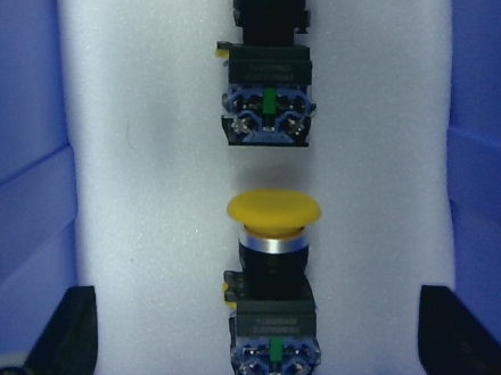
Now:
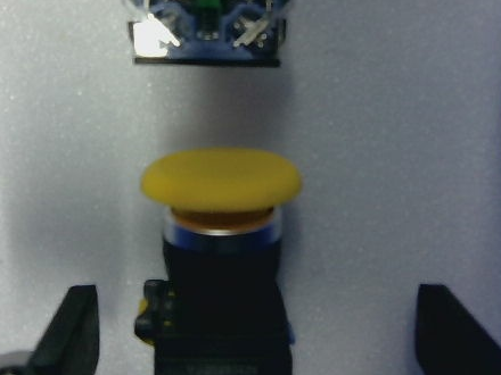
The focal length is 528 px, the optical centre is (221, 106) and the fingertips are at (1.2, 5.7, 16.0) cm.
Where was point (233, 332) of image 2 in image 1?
[282, 299]
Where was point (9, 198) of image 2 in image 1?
[139, 219]
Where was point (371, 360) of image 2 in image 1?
[364, 325]
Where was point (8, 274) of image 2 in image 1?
[136, 268]
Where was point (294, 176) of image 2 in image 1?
[316, 208]
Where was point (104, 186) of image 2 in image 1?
[197, 211]
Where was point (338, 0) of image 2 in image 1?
[341, 99]
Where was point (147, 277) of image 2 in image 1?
[224, 269]
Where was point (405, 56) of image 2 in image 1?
[382, 132]
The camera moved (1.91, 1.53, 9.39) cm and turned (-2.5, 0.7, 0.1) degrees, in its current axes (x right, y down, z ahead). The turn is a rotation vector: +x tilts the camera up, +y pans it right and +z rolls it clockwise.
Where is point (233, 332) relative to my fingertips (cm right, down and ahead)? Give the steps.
In image 1: (282, 299)
Lens distortion: small
Corrected for the turn = (282, 299) rotated by (2.5, -0.7, -0.1) degrees = (275, 273)
Disparity in y = 273 - 332 = -59 px
Pixels from centre = 273 - 106 = 167 px
Depth = (focal length × move down - pixels from centre × move ahead) / disparity = (528 × 1.53 - 167 × 9.39) / (-59) = (807.84 - 1568.13) / (-59) = -760.29 / (-59) = 12.9 cm
Right of the camera = (x - centre x) × depth / focal length = (233 - 221) × 12.9 / 528 = 0.3 cm
Down from the camera = (y - centre y) × depth / focal length = (332 - 106) × 12.9 / 528 = 5.5 cm
Offset = (right, down, depth) - fingertips = (0.3, 5.5, 12.9) - (1.2, 5.7, 16.0) = (-0.9, -0.2, -3.1) cm
Between the fingers? maybe
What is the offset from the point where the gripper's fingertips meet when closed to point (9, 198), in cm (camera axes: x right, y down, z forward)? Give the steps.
In image 1: (139, 219)
Lens distortion: small
Corrected for the turn = (139, 219) rotated by (2.5, -0.7, -0.1) degrees = (133, 195)
Disparity in x = 133 - 9 = 124 px
Pixels from centre = 133 - 221 = -88 px
Depth = (focal length × move right - pixels from centre × move ahead) / disparity = (528 × 1.91 - (-88) × 9.39) / 124 = (1008.48 - (-826.32)) / 124 = 1834.8 / 124 = 14.8 cm
Right of the camera = (x - centre x) × depth / focal length = (9 - 221) × 14.8 / 528 = -5.9 cm
Down from the camera = (y - centre y) × depth / focal length = (198 - 106) × 14.8 / 528 = 2.6 cm
Offset = (right, down, depth) - fingertips = (-5.9, 2.6, 14.8) - (1.2, 5.7, 16.0) = (-7.1, -3.1, -1.2) cm
Between the fingers? no
